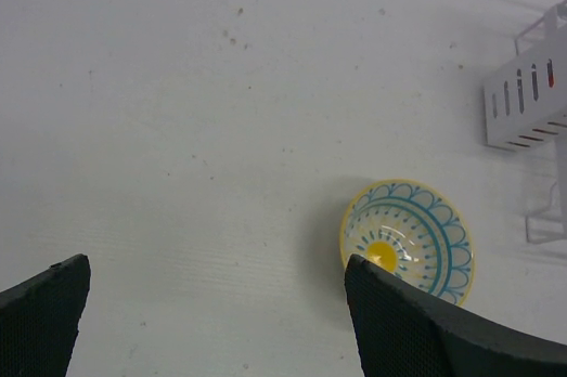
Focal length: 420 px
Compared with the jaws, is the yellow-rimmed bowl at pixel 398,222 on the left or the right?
Right.
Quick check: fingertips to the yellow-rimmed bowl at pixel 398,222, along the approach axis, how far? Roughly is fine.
18 centimetres.
